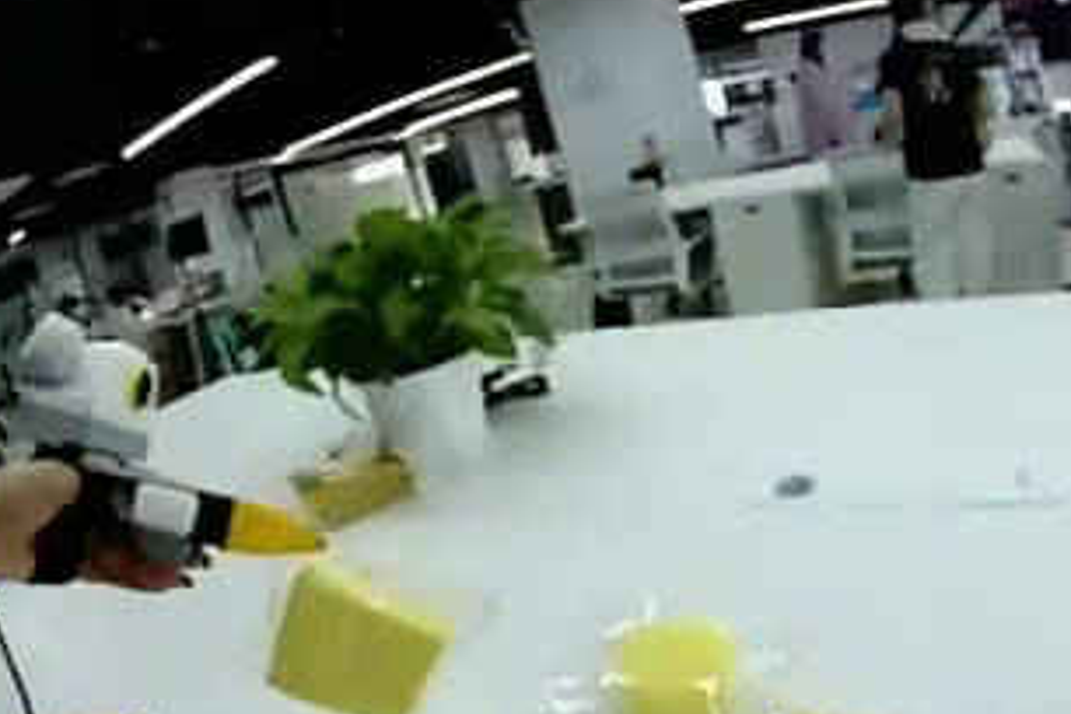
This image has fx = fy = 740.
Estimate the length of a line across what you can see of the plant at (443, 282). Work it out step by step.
Real size ≈ 35.5 cm
Endpoints: (261, 323), (545, 260)
Size in pixels = sqrt((545 - 261)^2 + (323 - 260)^2) = 291 px
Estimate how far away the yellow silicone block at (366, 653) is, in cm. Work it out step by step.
Real size ≈ 7.8 cm
Endpoints: (286, 619), (424, 678)
Size in pixels = sqrt((424 - 286)^2 + (678 - 619)^2) = 150 px
Depth = focal length * real size / size in pixels = 740 * 7.8 / 150 = 38.5 cm
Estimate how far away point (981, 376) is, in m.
0.69
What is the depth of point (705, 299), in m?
3.41
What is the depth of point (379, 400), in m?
0.88
